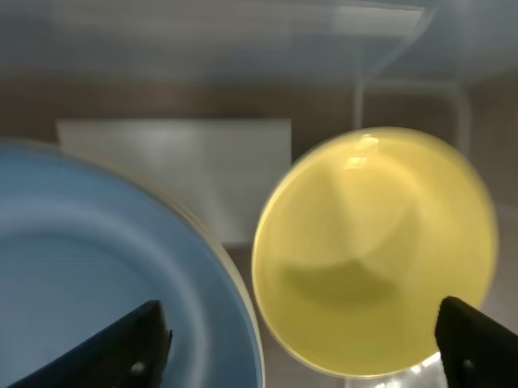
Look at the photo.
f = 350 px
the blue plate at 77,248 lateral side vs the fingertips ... left
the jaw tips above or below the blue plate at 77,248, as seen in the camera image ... below
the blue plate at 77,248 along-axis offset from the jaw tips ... 0.073 m
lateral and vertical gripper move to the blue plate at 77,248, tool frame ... left 0.113 m and down 0.029 m
